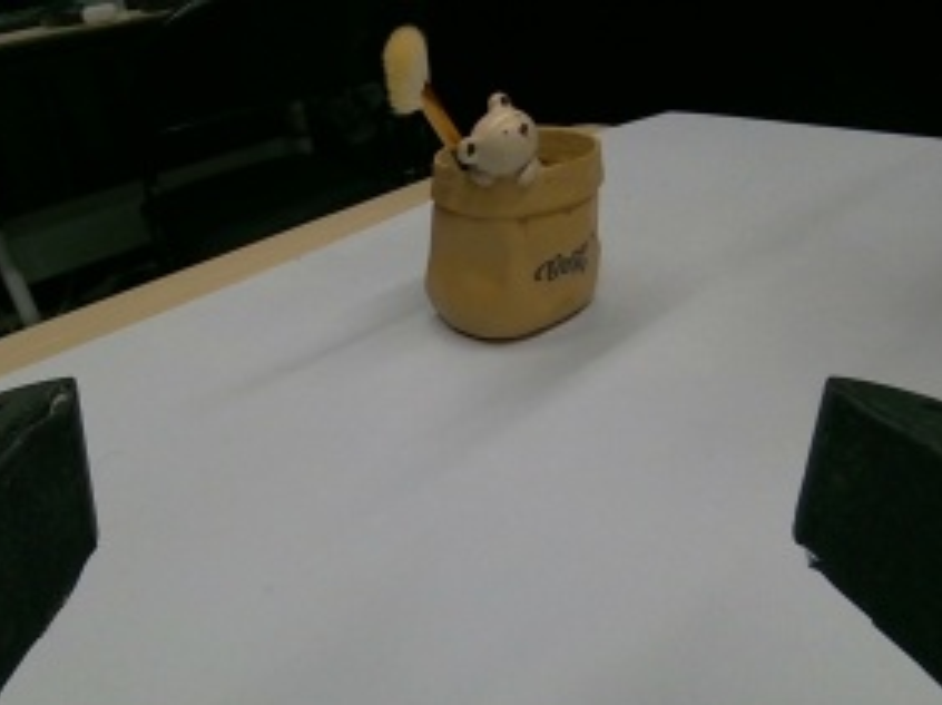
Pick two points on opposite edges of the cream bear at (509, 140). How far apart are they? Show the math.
Real span ≈ 3.2 cm
Edges: (481, 185), (526, 115)
Span in the image = sqrt((526 - 481)^2 + (185 - 115)^2) = 83 px
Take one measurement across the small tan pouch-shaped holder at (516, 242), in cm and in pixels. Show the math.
Real span ≈ 7.4 cm
Edges: (432, 233), (596, 233)
Span in the image = 596 - 432 = 164 px
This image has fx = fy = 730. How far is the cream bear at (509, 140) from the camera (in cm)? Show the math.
Distance from the camera = focal length * real span / span in the image = 730 * 3.2 / 83 = 28.1 cm
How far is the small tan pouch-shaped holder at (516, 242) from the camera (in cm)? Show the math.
Distance from the camera = focal length * real span / span in the image = 730 * 7.4 / 164 = 32.9 cm
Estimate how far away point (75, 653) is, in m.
0.215
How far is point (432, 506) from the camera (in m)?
0.252
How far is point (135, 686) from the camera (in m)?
0.203
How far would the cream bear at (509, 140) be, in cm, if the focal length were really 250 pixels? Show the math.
Distance from the camera = focal length * real span / span in the image = 250 * 3.2 / 83 = 9.6 cm
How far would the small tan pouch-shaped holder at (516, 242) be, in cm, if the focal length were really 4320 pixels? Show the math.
Distance from the camera = focal length * real span / span in the image = 4320 * 7.4 / 164 = 194.9 cm
